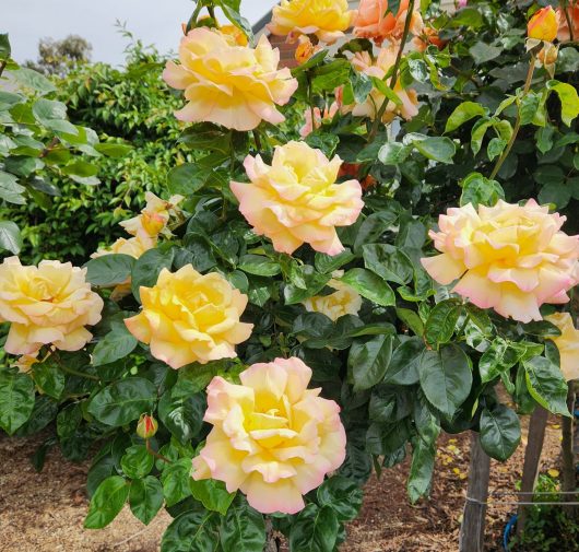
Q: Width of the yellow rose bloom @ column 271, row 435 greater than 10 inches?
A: No.
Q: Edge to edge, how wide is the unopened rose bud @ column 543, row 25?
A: About 1.2 inches.
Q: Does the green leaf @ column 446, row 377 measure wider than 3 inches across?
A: No.
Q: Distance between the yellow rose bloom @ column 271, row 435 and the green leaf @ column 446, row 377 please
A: Somewhere around 6.8 inches.
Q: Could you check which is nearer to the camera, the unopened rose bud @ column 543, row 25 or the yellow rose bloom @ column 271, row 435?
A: The yellow rose bloom, by the look of it.
